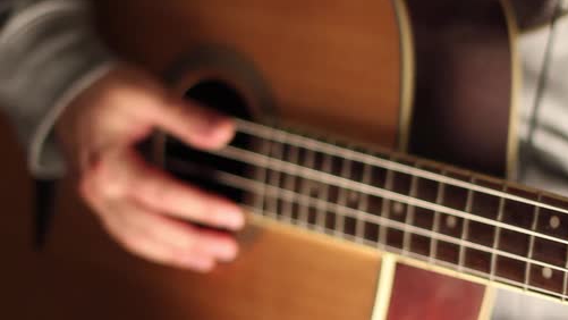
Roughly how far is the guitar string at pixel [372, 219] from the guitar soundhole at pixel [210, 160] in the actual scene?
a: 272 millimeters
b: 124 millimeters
b
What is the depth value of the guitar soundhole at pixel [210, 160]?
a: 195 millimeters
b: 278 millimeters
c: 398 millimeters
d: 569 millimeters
d
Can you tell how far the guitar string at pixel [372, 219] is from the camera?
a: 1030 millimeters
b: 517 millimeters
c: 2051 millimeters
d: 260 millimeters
b
